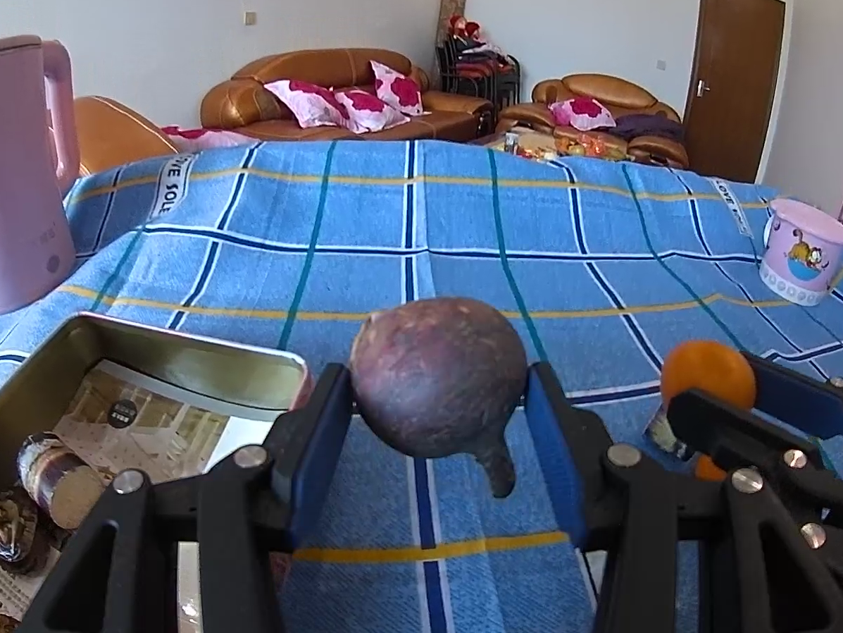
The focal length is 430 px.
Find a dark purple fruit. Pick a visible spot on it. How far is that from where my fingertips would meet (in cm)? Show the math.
Where the fingertips would meet: pixel (436, 376), depth: about 13.1 cm
Dark purple fruit: pixel (440, 368), depth: about 10.0 cm
Ahead = object depth - fingertip depth = 10.0 - 13.1 = -3.1 cm
Right of the fingertips: about 0.1 cm
Down from the fingertips: about -1.0 cm
Straight-line distance = sqrt(ahead^2 + right^2 + down^2) = sqrt((-3.1)^2 + 0.1^2 + (-1.0)^2) = 3.3 cm
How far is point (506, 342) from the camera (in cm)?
10.9
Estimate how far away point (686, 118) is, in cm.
346.1
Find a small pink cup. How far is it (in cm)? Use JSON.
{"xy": [803, 241], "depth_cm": 30.3}
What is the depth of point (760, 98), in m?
3.028
